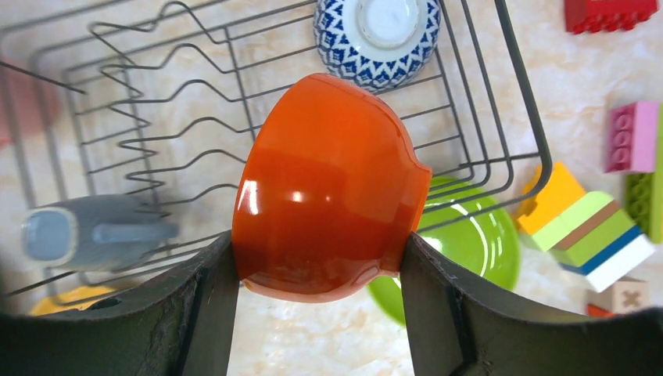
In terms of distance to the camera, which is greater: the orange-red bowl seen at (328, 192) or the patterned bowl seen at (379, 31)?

the patterned bowl

